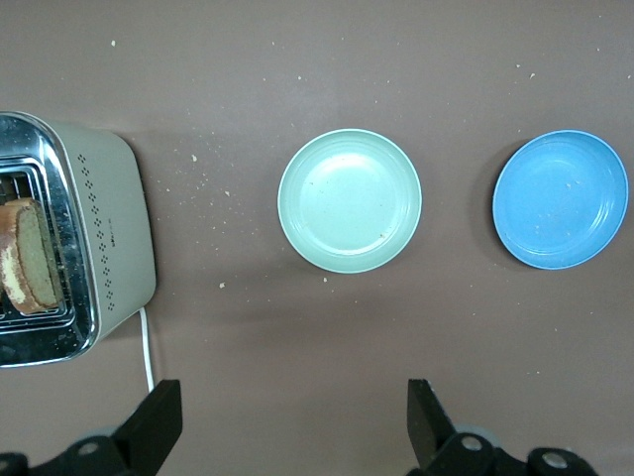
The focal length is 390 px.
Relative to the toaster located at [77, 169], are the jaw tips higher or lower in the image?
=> The jaw tips are lower in the image.
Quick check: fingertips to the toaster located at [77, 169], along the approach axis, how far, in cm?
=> About 22.3 centimetres, forward only.
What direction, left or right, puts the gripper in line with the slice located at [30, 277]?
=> My answer: left.
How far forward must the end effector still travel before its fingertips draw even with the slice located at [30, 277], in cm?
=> 17.3 centimetres.
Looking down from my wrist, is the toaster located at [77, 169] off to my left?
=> yep
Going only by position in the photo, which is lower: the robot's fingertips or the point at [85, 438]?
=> The point at [85, 438] is lower in the photo.
